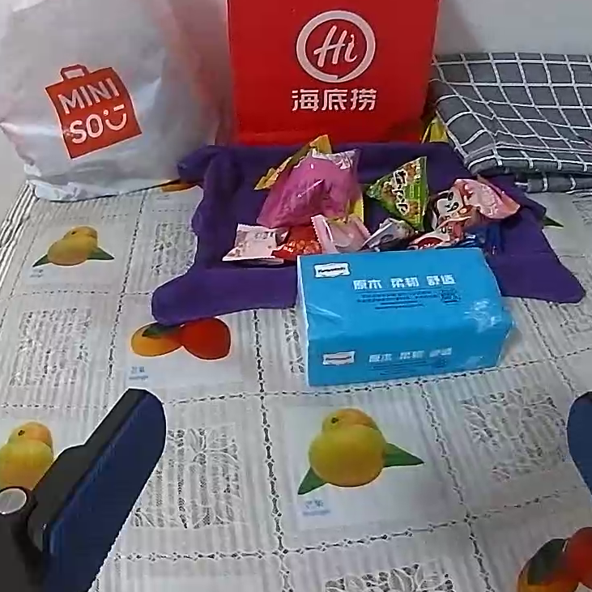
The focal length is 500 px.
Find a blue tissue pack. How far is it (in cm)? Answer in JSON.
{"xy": [404, 316], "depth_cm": 35.3}
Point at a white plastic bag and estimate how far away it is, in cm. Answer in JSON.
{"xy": [84, 57], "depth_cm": 40.4}
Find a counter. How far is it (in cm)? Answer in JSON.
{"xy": [416, 510], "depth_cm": 29.7}
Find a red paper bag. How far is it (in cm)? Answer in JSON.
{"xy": [335, 32], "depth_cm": 49.0}
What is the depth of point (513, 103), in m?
0.643
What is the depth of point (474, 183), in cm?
50.6
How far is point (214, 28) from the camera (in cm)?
56.8
